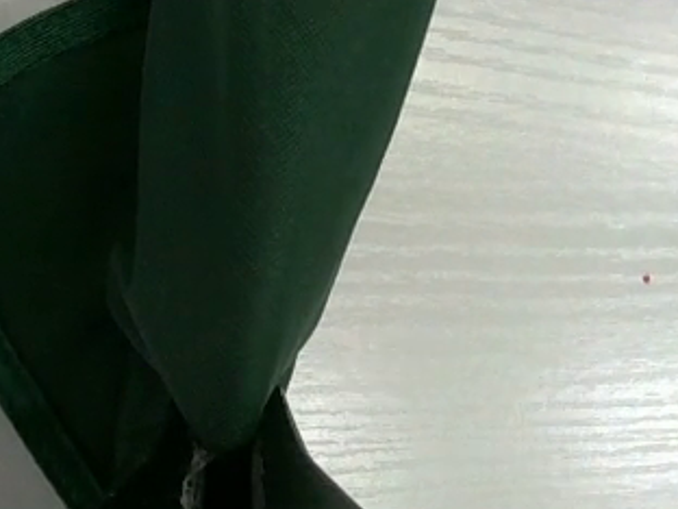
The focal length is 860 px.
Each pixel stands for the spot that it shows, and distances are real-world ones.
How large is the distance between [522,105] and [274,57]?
0.08m

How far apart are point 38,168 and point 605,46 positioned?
0.12 m

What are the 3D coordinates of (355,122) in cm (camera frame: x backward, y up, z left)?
(-12.6, 1.9, -0.2)

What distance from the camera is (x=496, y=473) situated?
189 millimetres

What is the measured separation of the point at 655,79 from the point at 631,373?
65 millimetres

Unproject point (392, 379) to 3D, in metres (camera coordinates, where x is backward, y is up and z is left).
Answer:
(-0.176, -0.026, -0.011)

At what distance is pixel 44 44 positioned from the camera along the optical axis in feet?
0.46

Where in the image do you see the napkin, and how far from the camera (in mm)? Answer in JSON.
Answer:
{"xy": [281, 81], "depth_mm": 117}

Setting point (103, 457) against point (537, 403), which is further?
point (537, 403)

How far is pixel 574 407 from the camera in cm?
19.5

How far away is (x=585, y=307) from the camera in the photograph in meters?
0.19

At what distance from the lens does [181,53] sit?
122 mm

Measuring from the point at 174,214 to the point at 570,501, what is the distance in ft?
0.41

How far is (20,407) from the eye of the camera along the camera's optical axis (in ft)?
0.47

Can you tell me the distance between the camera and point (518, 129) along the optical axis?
0.18 meters

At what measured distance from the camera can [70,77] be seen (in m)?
0.14

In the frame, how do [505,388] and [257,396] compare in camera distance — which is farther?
[505,388]

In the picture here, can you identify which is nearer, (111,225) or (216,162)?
(216,162)
